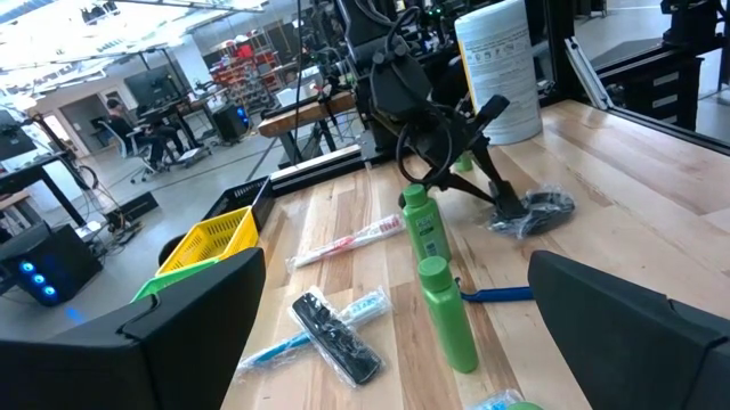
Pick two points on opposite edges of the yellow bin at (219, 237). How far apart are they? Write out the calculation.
True size ≈ 13.2 cm
Edges: (170, 254), (254, 226)
Apparent size = √((254 − 170)² + (254 − 226)²) = 89 px
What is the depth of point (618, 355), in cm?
7.5
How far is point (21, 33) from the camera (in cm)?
395.1
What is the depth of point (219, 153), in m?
5.18
